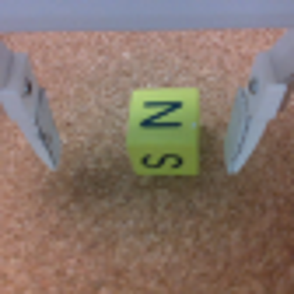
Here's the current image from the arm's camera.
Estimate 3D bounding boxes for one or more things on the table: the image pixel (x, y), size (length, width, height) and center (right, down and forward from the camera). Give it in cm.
- yellow letter cube: [162, 138], [3.4, 3.4, 3.4], [1.1, -0.7, 19.5] cm

